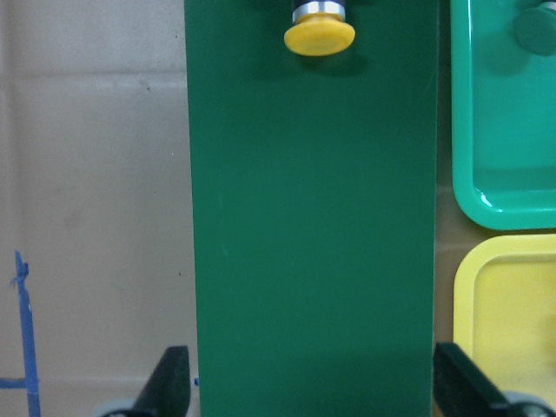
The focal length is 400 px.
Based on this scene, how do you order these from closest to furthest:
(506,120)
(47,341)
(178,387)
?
(178,387), (506,120), (47,341)

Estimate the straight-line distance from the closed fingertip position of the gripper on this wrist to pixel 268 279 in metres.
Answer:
0.09

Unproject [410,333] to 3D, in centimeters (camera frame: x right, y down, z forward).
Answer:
(8.0, 8.0, 25.2)

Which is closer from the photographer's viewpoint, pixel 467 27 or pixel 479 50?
pixel 467 27

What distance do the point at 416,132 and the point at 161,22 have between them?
20.8 cm

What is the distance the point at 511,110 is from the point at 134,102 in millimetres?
290

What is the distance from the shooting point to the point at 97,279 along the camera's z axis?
0.33 metres

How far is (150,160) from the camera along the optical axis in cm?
31.7

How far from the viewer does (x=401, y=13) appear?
232 mm

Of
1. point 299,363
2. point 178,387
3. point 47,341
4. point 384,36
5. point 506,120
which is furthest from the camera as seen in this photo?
point 47,341

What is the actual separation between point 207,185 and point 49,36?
0.19 meters

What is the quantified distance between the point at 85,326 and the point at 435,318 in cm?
28.7

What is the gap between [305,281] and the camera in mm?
250

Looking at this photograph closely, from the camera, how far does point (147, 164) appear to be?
0.32 metres

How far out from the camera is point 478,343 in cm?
32.3

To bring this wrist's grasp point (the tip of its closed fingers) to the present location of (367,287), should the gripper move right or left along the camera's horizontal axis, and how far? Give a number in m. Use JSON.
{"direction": "right", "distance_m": 0.042}

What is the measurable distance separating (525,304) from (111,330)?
13.23 inches

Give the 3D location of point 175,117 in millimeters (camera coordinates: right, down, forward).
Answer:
(-84, -69, 313)

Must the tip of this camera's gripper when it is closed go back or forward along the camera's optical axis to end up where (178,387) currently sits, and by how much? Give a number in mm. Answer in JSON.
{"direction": "back", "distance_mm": 29}

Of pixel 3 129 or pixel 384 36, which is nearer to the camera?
pixel 384 36

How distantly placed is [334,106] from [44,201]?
0.802ft

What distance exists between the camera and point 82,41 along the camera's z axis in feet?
1.01

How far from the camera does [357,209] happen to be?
0.24 m

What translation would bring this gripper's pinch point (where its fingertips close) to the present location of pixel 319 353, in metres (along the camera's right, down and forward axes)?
(0.012, 0.033, 0.095)

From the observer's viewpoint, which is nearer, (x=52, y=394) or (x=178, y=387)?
(x=178, y=387)

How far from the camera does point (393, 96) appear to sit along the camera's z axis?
0.24m

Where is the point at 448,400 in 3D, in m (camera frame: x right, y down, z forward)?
(0.055, 0.065, 0.133)
